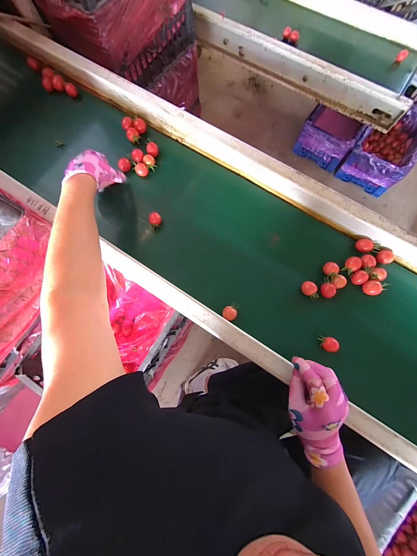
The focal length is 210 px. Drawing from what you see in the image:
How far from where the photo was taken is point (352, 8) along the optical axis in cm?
86.9

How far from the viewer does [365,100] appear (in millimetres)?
798

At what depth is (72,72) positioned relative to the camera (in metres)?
0.54

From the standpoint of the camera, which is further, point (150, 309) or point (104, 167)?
point (150, 309)

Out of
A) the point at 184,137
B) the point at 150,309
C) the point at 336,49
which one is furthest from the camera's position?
the point at 336,49

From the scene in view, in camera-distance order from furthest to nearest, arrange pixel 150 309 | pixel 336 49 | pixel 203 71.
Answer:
pixel 203 71
pixel 336 49
pixel 150 309

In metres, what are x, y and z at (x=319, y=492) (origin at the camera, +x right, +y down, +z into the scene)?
(0.134, 0.260, 0.258)

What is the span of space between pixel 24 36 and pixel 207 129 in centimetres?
55.5

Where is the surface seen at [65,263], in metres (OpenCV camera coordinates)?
(-0.194, -0.020, 0.288)

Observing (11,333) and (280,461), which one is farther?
(11,333)

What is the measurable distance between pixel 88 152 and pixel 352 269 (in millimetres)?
568

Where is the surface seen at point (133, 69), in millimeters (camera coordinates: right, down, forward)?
(-224, -625, 637)

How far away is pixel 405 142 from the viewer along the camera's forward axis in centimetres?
107.1

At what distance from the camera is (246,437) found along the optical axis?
0.29m

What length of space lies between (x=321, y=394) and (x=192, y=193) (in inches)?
18.26

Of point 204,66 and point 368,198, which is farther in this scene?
point 204,66

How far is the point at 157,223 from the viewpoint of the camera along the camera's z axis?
0.46m

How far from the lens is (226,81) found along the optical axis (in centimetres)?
127.3

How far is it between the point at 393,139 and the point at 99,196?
4.571 ft

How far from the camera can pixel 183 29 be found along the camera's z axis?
0.69 m

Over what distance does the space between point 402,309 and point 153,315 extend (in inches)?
24.19

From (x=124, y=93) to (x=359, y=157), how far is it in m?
0.99

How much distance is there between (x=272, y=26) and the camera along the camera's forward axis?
1.04 metres
